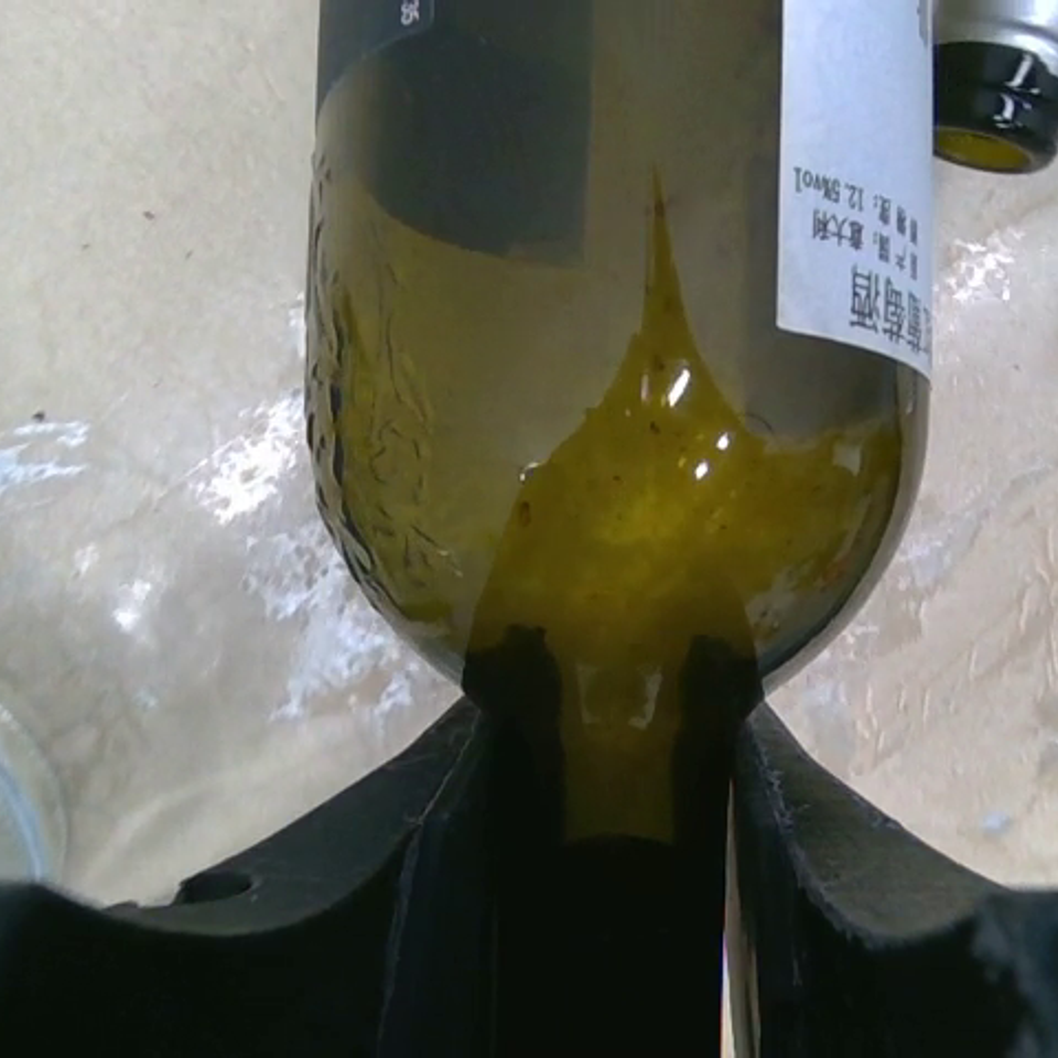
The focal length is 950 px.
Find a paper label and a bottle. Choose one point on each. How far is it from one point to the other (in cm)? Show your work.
Paper label: at (880, 93), depth ~ 9.4 cm
Bottle: at (620, 270), depth ~ 8.7 cm
Gap across the image ~ 3.2 cm
Depth gap = 9.4 - 8.7 = 0.7 cm
Straight-line distance = sqrt(gap across the image**2 + depth gap**2) = sqrt(3.2**2 + 0.7**2) = 3.3 cm
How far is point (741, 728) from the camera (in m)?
0.114
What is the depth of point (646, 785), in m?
0.103
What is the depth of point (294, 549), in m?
0.213
